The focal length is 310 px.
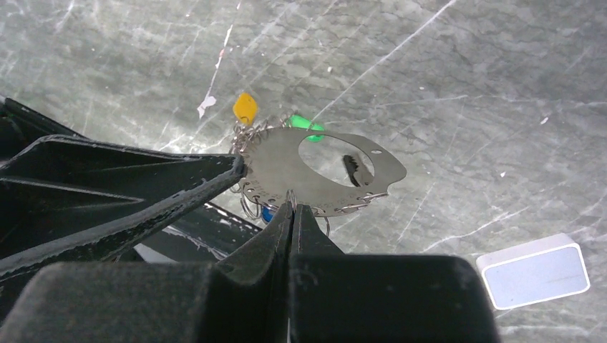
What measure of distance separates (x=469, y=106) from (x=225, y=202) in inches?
12.38

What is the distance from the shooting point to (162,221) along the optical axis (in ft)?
0.351

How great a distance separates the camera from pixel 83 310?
30 mm

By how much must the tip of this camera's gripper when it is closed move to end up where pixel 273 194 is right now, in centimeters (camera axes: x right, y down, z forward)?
(-1.4, -0.5, 2.7)

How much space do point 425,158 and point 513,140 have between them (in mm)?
91

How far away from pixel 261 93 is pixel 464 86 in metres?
0.218

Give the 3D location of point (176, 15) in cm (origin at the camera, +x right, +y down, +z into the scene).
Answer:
(-14.6, -17.0, 33.9)

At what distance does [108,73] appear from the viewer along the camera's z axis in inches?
14.83

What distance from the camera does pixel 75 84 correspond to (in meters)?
0.390

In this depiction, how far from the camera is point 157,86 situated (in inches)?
14.67

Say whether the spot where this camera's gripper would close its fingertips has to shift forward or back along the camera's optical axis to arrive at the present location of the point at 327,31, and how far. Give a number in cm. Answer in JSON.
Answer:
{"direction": "forward", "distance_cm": 17.1}

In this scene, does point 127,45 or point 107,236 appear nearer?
point 107,236

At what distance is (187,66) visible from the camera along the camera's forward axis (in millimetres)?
357

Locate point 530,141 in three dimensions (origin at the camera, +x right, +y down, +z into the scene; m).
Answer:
(0.234, -0.031, 0.326)

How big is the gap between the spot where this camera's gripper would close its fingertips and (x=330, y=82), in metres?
0.223

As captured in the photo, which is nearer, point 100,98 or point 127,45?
point 127,45

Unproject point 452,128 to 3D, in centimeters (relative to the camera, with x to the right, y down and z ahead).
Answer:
(15.5, -4.5, 33.5)

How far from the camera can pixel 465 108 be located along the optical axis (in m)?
0.325

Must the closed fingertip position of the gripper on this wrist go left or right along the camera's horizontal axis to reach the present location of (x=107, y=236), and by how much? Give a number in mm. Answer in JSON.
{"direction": "left", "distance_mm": 58}

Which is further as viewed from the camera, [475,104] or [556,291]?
[556,291]

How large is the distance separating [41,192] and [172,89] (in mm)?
290

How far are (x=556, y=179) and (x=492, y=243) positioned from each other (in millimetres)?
100

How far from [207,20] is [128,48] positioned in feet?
0.348

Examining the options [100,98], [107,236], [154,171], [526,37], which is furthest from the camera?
[100,98]

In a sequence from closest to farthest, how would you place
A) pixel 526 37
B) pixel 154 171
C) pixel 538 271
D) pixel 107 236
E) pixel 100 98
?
pixel 107 236
pixel 154 171
pixel 526 37
pixel 538 271
pixel 100 98

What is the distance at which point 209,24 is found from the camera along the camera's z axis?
33.7cm

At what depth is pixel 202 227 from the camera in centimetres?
43.5
